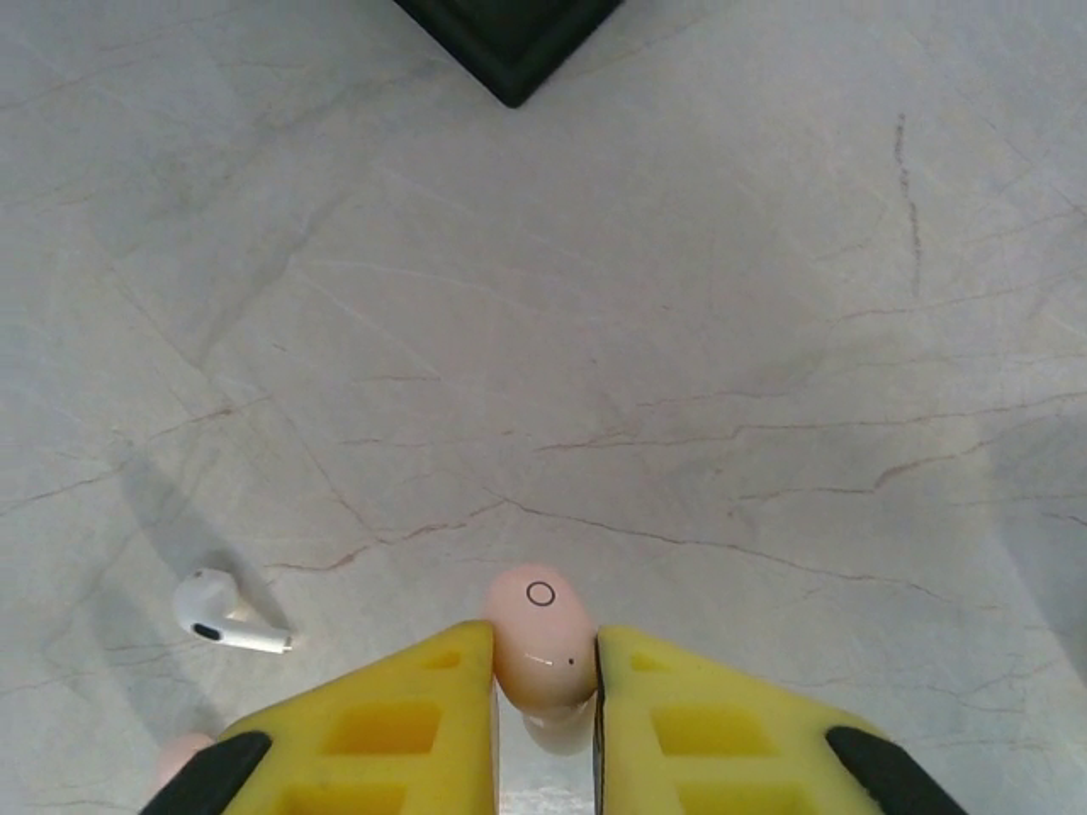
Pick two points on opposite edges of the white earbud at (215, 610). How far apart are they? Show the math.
Physical span: about 2.6 cm
Edge pixels: (185, 580), (256, 649)
Span in pixels = sqrt((256 - 185)^2 + (649 - 580)^2) = 99 px
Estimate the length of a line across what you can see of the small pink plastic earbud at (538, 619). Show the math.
Physical span: about 2.2 cm
Edge pixels: (529, 566), (557, 720)
Span in pixels = sqrt((557 - 529)^2 + (720 - 566)^2) = 157 px
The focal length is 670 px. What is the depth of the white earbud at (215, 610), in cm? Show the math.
Depth = focal length * physical span / span in pixels = 670 * 2.6 / 99 = 17.6 cm
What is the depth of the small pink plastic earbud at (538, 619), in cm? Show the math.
Depth = focal length * physical span / span in pixels = 670 * 2.2 / 157 = 9.4 cm
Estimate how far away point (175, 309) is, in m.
0.191
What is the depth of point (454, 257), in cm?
17.9
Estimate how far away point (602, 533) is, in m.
0.168
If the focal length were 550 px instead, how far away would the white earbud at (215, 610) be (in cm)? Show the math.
Depth = focal length * physical span / span in pixels = 550 * 2.6 / 99 = 14.4 cm
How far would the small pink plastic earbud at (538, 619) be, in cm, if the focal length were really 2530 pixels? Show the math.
Depth = focal length * physical span / span in pixels = 2530 * 2.2 / 157 = 35.5 cm
